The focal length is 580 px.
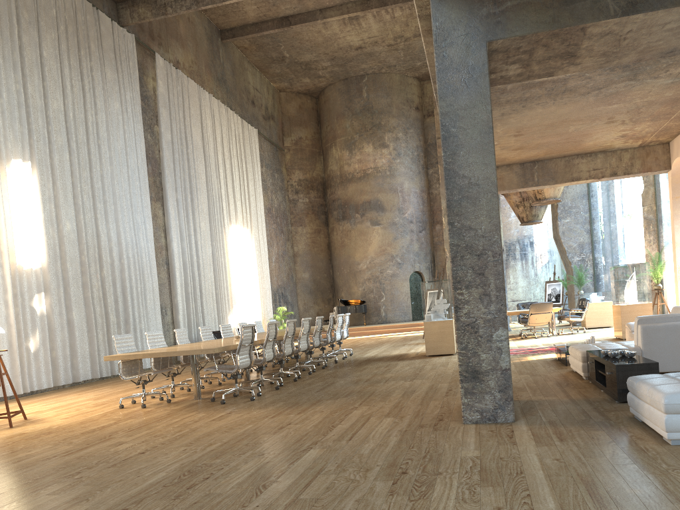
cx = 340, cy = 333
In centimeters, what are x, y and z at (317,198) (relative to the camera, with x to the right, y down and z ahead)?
(-111, -654, 2826)

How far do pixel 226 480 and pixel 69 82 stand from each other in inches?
461

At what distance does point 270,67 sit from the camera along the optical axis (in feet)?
80.7

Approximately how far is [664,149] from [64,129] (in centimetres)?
1225

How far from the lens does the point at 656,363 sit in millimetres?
5399

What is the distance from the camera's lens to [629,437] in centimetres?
422

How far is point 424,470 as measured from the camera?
3844mm

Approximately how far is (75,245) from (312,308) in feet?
53.3

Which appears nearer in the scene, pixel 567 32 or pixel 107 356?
pixel 567 32

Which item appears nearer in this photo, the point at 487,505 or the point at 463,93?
the point at 487,505

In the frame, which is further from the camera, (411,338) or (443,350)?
(411,338)

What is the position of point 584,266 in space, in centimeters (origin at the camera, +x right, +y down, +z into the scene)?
(756, -208, 1803)

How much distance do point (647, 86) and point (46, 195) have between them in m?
10.8

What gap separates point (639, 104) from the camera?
29.3 feet

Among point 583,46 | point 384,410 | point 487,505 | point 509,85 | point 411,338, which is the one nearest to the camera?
point 487,505

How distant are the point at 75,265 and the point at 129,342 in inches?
193

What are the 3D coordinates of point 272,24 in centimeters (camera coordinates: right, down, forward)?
(-238, -1094, 2062)

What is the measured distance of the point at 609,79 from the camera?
7743mm

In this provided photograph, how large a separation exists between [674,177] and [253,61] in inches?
704

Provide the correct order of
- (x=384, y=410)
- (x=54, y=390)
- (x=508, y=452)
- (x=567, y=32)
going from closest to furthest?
(x=508, y=452) → (x=567, y=32) → (x=384, y=410) → (x=54, y=390)

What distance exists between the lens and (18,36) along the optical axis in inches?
444

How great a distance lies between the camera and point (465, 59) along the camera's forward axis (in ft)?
16.4

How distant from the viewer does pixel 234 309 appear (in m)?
20.1
